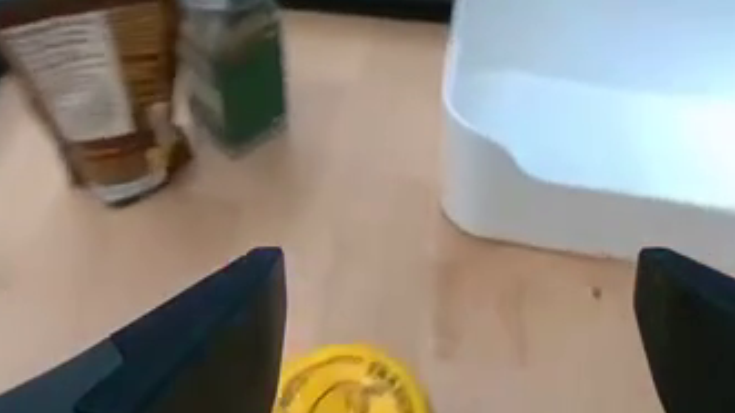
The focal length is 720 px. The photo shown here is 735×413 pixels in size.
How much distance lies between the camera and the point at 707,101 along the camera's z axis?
0.407m

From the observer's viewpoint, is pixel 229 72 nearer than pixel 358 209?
Yes

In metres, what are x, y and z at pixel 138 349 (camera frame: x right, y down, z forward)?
(-0.023, 0.014, 0.073)

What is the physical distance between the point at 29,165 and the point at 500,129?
252 mm

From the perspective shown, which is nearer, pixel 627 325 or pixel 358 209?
pixel 627 325

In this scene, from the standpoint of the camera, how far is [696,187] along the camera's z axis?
38.1cm

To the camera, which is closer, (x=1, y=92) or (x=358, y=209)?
(x=358, y=209)

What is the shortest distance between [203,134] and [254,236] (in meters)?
0.075

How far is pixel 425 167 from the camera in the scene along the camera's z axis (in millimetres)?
387

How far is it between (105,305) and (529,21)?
266 millimetres

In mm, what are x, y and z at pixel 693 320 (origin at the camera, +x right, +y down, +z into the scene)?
(40, 14, 88)

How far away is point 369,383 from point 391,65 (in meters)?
0.274

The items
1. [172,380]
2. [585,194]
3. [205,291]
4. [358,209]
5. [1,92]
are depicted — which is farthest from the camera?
[1,92]

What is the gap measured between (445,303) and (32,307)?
0.611 feet

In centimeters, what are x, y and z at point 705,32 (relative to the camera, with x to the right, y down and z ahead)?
(18.5, -9.5, 38.2)

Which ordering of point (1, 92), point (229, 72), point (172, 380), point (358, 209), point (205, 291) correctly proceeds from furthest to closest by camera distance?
1. point (1, 92)
2. point (358, 209)
3. point (229, 72)
4. point (205, 291)
5. point (172, 380)

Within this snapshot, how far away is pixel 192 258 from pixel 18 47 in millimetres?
120

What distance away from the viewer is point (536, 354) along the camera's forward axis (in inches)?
12.71

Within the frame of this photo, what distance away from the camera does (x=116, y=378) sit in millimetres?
67

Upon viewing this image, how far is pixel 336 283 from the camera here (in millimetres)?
342

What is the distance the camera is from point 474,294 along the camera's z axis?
1.116 feet

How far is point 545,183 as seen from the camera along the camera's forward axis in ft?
1.017

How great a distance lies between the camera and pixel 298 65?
431 mm
